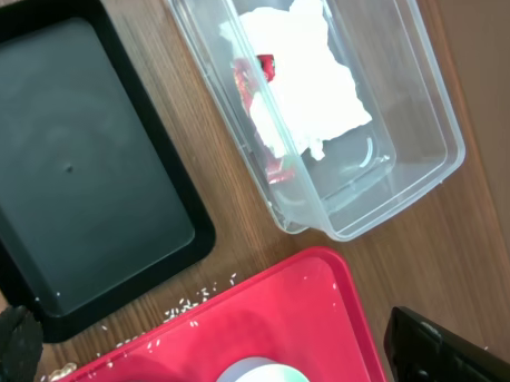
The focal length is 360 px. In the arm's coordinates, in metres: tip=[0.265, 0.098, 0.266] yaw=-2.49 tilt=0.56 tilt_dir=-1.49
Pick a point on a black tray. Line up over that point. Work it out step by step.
Black tray: at (10, 90)
Going straight down, the gripper lands at: (121, 232)
Offset right in the image: about -0.102 m
Offset up in the image: about 0.132 m
Image right, in the arm's axes = (cos(yaw), sin(yaw)) = (cos(-2.49), sin(-2.49)) = (-0.795, -0.606)
Image up, in the arm's axes = (-sin(yaw), cos(yaw)) = (0.606, -0.795)
Move = offset right * image right + offset up * image up = -0.102 * (-0.795, -0.606) + 0.132 * (0.606, -0.795) = (0.161, -0.043) m
Goal = tip + move = (0.265, 0.098) + (0.161, -0.043) = (0.426, 0.055) m
Distance to move = sqrt(0.161^2 + (-0.043)^2) = 0.167 m
Lined up before moving (within 0.02 m)? 0.167 >= 0.02, so no
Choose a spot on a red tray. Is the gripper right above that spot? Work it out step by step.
Red tray: at (287, 319)
Going straight down, the gripper lands at: (121, 232)
Offset right in the image: about 0.190 m
Offset up in the image: about -0.104 m
Image right, in the arm's axes = (cos(yaw), sin(yaw)) = (cos(-2.49), sin(-2.49)) = (-0.795, -0.606)
Image up, in the arm's axes = (-sin(yaw), cos(yaw)) = (0.606, -0.795)
Move = offset right * image right + offset up * image up = 0.190 * (-0.795, -0.606) + (-0.104) * (0.606, -0.795) = (-0.214, -0.032) m
Goal = tip + move = (0.265, 0.098) + (-0.214, -0.032) = (0.051, 0.066) m
Distance to move = sqrt((-0.214)^2 + (-0.032)^2) = 0.216 m
Lined up (within 0.02 m)? 0.216 >= 0.02, so no
